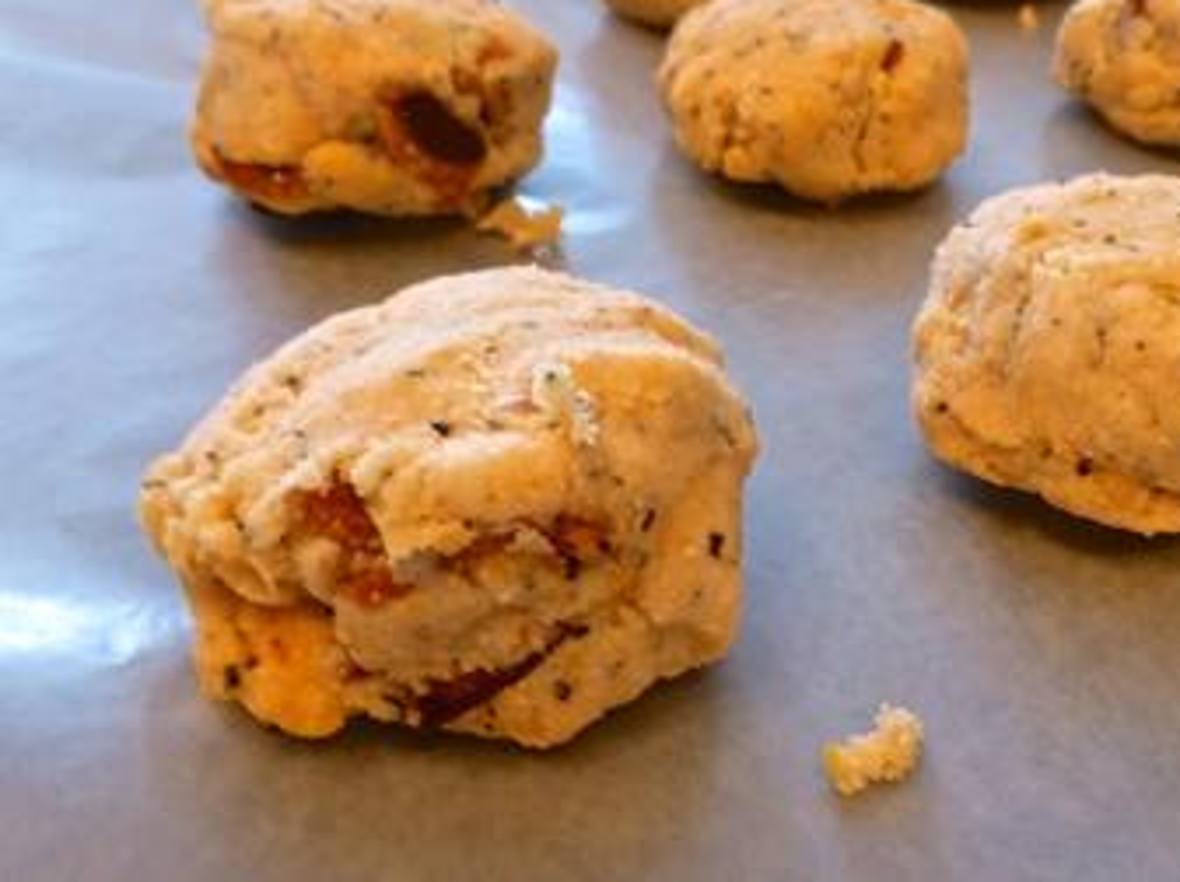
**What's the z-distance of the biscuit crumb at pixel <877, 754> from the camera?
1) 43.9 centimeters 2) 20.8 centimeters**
2

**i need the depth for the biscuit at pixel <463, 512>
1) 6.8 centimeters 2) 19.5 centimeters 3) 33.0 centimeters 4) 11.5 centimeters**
2

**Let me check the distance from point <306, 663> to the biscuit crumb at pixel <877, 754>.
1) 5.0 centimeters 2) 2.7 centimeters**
1

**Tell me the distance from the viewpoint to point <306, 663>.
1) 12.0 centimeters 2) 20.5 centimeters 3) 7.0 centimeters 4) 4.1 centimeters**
2

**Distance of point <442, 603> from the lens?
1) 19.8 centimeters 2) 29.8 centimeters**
1

